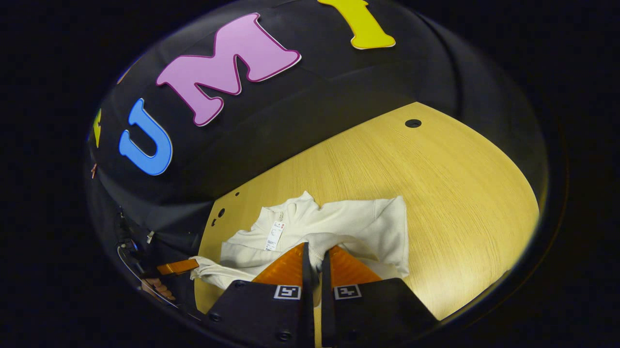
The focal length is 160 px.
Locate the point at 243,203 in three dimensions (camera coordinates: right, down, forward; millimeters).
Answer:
(-268, 117, 571)

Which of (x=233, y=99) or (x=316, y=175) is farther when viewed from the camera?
(x=316, y=175)

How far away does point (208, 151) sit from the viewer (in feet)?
1.431

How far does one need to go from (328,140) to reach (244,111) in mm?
334

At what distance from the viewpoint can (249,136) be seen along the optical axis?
0.446 m

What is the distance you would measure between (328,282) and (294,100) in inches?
17.83

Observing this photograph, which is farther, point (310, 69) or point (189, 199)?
point (189, 199)

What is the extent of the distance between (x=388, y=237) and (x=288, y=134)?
0.431 metres

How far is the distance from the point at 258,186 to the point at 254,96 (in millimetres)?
388

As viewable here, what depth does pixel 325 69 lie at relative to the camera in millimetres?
320

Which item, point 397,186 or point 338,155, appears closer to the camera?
point 397,186

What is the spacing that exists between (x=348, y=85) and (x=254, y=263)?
60.7cm

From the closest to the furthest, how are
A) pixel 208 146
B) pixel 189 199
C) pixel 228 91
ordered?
1. pixel 228 91
2. pixel 208 146
3. pixel 189 199

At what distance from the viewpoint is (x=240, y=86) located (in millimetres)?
303

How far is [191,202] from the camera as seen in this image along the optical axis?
633 millimetres

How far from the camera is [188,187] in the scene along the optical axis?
0.540 m

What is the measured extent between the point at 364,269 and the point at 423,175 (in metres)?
0.299

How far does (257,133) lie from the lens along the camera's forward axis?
44.6 centimetres

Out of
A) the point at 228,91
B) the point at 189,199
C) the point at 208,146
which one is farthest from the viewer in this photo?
the point at 189,199

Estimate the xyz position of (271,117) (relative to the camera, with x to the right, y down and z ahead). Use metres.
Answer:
(-0.114, -0.201, 0.417)

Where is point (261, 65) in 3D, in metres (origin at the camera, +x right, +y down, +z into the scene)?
(-0.119, -0.309, 0.270)

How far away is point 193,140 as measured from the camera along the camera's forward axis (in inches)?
15.04

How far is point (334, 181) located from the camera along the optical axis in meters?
0.414
